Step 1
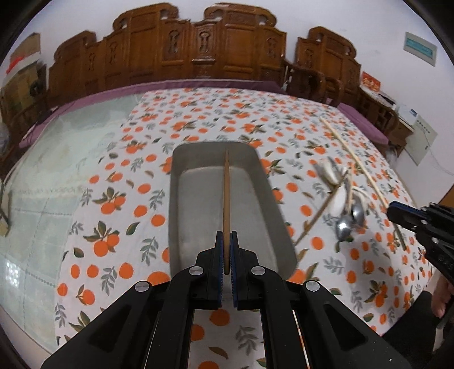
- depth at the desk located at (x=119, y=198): 24.0cm
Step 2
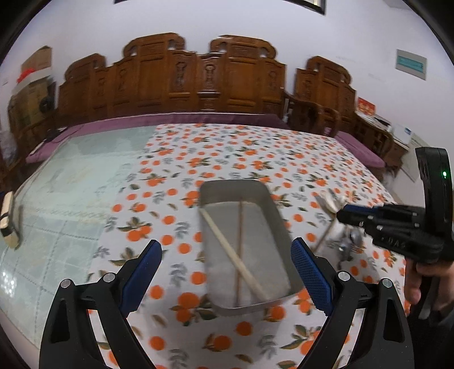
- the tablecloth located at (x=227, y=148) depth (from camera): 51.8cm
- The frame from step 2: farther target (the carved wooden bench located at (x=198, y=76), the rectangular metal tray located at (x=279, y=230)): the carved wooden bench
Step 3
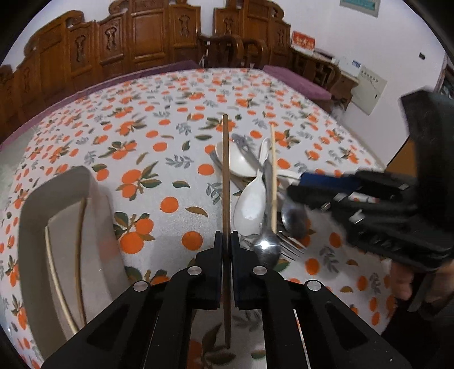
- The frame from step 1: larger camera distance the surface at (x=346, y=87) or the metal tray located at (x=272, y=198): the surface at (x=346, y=87)
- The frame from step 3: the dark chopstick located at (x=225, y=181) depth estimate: 13.9cm
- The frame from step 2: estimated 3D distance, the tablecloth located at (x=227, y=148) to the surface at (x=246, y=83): 93.9cm
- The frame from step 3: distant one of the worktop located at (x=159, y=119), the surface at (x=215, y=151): the worktop located at (x=159, y=119)
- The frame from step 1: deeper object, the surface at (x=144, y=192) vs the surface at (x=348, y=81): the surface at (x=348, y=81)
